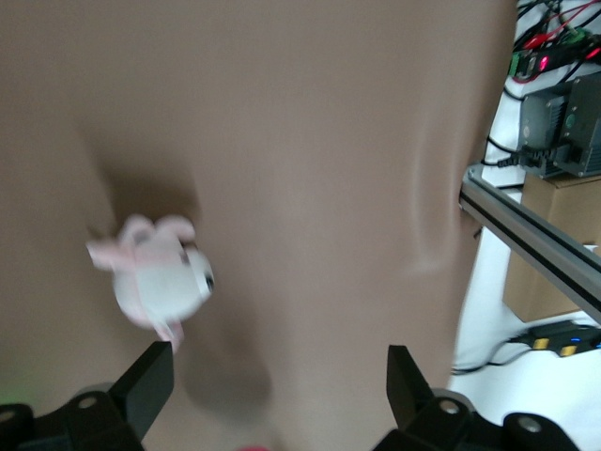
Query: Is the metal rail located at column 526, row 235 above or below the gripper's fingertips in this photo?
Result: above
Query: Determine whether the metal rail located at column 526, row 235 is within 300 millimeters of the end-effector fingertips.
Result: no
